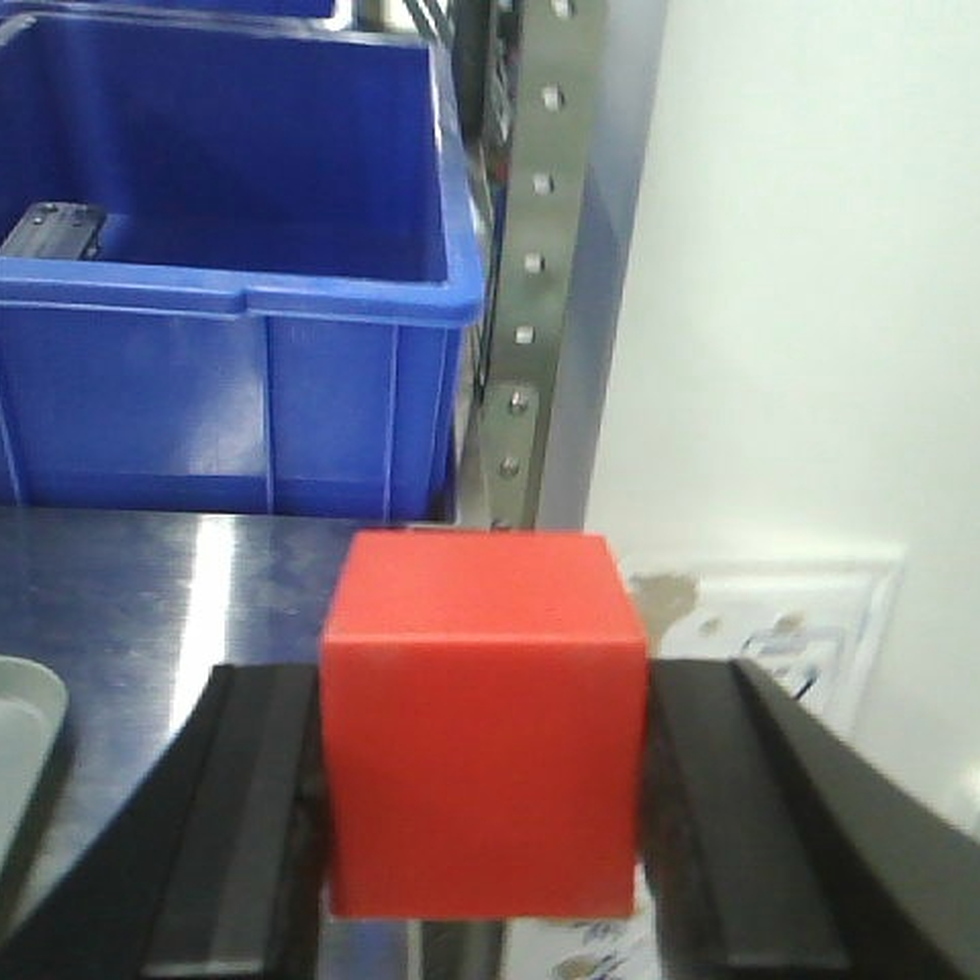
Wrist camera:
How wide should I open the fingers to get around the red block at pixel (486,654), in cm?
3.3 cm
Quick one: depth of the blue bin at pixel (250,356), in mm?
510 mm
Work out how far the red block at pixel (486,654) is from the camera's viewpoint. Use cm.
10.3 cm
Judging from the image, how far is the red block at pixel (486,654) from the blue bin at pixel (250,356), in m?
0.429 m
